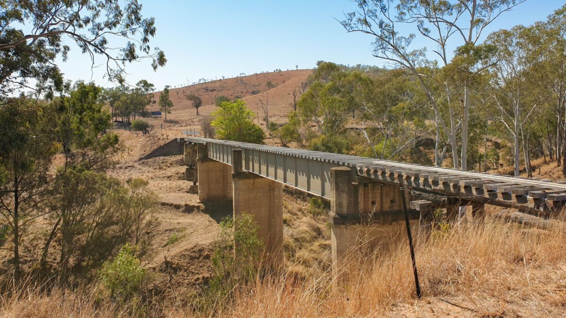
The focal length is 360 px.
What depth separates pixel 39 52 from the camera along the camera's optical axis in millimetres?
15375

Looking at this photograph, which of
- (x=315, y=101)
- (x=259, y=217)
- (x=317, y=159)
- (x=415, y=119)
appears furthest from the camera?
(x=315, y=101)

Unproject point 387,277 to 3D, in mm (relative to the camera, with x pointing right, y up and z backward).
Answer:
(1340, -1531, -4695)

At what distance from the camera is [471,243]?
17.3ft

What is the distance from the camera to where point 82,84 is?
74.5ft

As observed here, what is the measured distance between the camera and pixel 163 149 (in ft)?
166

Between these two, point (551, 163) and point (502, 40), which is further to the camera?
point (551, 163)

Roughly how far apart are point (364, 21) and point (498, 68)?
40.0ft

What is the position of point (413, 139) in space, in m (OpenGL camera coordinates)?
(12.90, 1.91, -36.03)

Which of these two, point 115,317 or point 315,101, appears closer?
point 115,317

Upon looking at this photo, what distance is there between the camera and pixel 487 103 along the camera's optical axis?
33906mm

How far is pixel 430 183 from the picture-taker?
911cm

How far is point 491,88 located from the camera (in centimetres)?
3072

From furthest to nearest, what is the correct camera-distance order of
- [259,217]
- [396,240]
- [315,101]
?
[315,101] → [259,217] → [396,240]

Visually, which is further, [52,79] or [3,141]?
[52,79]

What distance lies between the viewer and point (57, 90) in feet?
53.3

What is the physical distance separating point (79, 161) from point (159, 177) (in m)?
17.4

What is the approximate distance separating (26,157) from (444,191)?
57.6 ft

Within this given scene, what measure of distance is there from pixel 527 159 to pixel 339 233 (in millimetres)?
29318

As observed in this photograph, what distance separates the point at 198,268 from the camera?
22094 millimetres

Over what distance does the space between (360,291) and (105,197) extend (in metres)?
20.1

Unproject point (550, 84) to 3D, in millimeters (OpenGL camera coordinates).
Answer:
(20338, 5698, -27688)

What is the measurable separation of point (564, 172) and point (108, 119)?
3708cm
